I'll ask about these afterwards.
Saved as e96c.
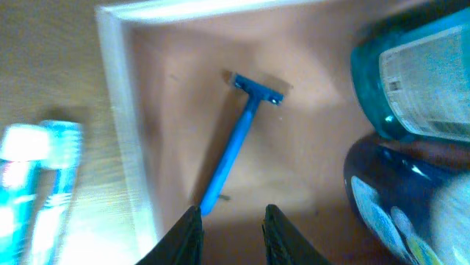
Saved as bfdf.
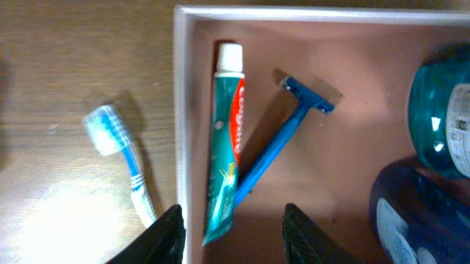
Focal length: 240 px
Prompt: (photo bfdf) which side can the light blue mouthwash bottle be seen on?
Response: Right.

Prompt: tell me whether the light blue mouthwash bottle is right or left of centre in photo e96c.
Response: Right.

